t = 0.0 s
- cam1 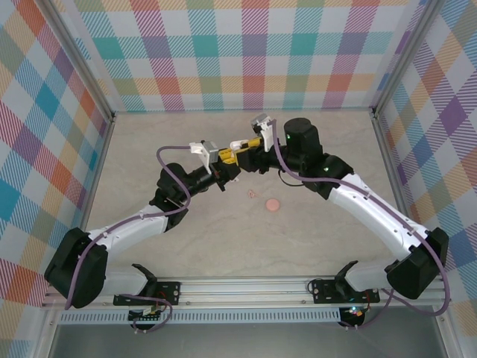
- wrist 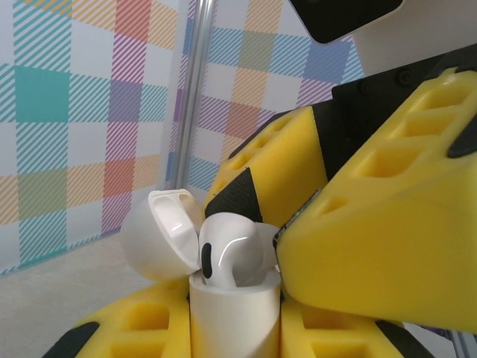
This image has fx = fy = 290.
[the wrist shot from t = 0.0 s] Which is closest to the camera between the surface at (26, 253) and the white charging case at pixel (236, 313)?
I'd say the white charging case at pixel (236, 313).
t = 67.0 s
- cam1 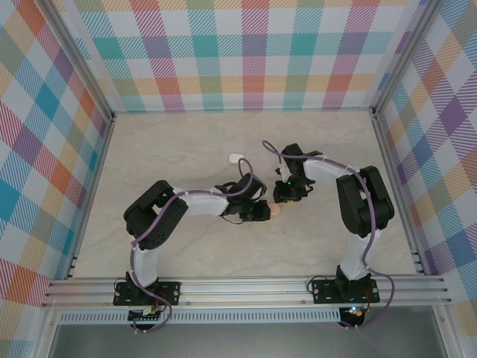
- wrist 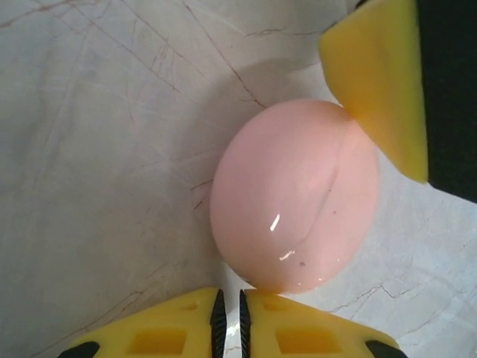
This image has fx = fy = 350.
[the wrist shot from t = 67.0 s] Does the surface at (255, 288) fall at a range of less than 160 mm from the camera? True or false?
True.
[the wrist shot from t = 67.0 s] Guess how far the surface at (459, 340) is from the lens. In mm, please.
Maybe 216 mm.
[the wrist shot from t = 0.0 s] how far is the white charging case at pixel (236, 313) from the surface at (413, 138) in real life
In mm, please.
Approximately 50 mm.
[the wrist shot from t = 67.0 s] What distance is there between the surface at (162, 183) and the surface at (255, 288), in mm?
About 34 mm, straight-line.
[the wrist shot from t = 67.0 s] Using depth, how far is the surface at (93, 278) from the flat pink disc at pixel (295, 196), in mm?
Roughly 46 mm in a straight line.
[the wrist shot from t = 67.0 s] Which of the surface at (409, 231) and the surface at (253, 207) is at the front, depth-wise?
Looks like the surface at (253, 207).
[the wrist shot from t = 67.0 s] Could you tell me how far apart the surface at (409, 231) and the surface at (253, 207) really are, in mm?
roughly 107 mm
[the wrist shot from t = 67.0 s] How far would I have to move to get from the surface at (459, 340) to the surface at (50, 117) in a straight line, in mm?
256 mm or so.
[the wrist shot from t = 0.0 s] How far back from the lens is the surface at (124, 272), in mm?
558 mm or so.
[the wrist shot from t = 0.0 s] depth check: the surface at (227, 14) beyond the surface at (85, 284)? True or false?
True.
